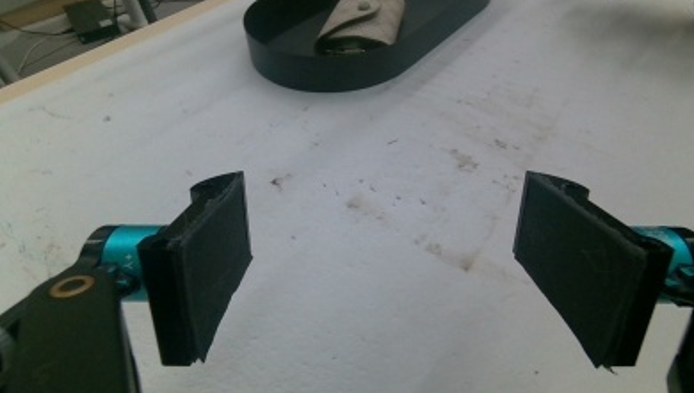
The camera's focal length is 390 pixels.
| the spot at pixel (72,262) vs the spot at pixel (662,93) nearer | the spot at pixel (72,262) |
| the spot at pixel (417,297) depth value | 181 mm |
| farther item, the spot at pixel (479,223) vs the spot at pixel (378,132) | the spot at pixel (378,132) |
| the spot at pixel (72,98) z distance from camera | 308 mm |
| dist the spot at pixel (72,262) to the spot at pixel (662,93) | 404 mm |
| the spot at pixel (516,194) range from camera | 222 mm |
